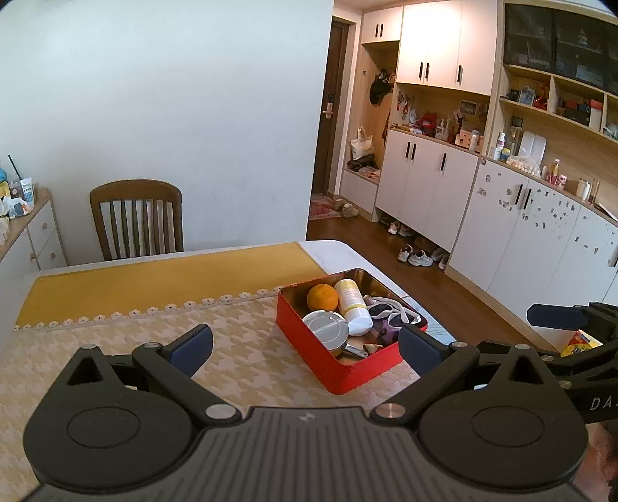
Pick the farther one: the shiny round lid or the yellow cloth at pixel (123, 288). Of the shiny round lid and the yellow cloth at pixel (123, 288), the one with the larger depth is the yellow cloth.
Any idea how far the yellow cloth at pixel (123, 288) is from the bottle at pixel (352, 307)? The vector from the yellow cloth at pixel (123, 288) to the bottle at pixel (352, 307) has a length of 17.3 in.
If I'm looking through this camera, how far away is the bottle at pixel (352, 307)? The bottle at pixel (352, 307) lies at roughly 17.9 in from the camera.
